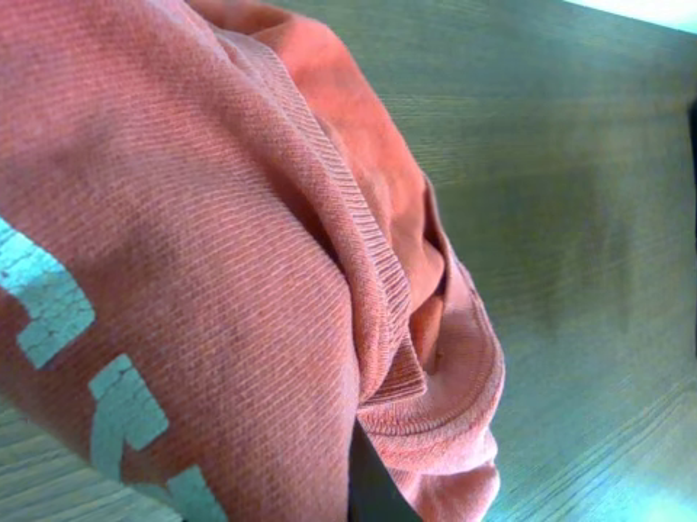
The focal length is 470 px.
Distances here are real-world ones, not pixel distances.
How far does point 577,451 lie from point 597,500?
2.19 inches

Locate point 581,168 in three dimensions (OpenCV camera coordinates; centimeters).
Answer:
(20.5, -8.2, 43.4)

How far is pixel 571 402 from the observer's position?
1.315 ft

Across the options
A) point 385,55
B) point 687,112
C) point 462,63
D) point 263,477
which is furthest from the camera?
point 687,112

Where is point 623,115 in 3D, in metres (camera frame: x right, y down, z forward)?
(0.275, -0.146, 0.495)

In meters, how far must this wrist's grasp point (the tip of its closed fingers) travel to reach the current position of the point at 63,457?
0.13

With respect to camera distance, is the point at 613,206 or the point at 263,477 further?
the point at 613,206

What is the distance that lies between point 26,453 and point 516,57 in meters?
0.40

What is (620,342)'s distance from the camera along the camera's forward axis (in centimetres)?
46.2

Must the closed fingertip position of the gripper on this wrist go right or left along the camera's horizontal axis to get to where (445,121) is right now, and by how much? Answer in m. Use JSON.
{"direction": "right", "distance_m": 0.073}

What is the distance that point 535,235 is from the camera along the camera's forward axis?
381 millimetres

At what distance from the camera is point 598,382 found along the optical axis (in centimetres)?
43.2

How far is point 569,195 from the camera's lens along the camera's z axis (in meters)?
0.42

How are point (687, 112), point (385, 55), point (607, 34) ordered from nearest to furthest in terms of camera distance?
point (385, 55) → point (607, 34) → point (687, 112)

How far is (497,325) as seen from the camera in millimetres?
344

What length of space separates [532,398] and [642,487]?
0.21 m

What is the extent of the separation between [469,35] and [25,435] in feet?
1.16

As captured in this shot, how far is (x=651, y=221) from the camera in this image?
0.52 meters

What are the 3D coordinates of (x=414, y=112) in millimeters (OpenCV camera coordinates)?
(41, -94, 302)

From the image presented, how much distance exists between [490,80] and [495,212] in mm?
98

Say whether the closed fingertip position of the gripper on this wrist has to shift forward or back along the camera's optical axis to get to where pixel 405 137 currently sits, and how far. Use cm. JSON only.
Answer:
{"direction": "forward", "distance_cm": 20.2}

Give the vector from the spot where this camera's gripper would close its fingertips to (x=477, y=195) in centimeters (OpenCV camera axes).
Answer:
(9.8, -8.0, 24.3)

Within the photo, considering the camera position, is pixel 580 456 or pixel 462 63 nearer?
pixel 462 63

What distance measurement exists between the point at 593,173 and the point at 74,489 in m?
0.46

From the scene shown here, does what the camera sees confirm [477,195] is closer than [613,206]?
Yes

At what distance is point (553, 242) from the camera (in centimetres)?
39.8

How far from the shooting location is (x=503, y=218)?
356mm
